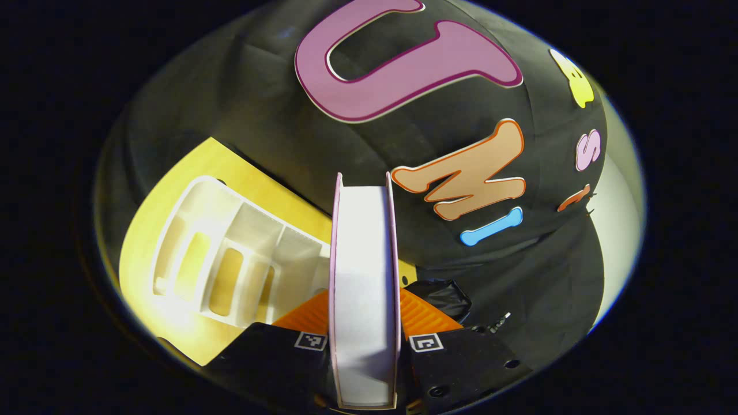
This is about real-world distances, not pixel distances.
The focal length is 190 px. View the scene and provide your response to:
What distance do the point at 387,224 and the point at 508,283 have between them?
3.769ft

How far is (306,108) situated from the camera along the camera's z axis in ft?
0.996

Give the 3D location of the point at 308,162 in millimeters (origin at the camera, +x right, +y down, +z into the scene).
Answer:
(-152, -141, 433)

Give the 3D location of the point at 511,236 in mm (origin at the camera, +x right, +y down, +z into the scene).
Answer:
(688, 137, 690)

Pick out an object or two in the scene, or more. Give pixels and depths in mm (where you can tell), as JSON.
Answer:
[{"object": "bookshelf", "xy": [230, 260], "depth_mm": 328}, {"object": "book", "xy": [364, 276], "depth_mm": 97}, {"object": "yellow table", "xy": [173, 190]}]

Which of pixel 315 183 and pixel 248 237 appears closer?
pixel 248 237

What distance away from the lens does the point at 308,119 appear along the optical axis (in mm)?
325

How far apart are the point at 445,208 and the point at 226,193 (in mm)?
536

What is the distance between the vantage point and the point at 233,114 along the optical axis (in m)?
0.306

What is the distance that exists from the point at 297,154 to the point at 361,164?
0.166 meters

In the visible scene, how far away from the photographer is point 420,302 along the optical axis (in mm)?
103

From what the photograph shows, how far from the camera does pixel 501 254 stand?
0.817 metres

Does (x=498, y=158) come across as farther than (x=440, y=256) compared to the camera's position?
No

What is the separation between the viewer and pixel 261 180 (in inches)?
19.64

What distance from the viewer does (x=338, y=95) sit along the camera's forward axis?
233 mm

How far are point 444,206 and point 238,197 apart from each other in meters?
0.495

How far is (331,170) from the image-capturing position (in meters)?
0.444

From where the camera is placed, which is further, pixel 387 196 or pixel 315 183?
pixel 315 183
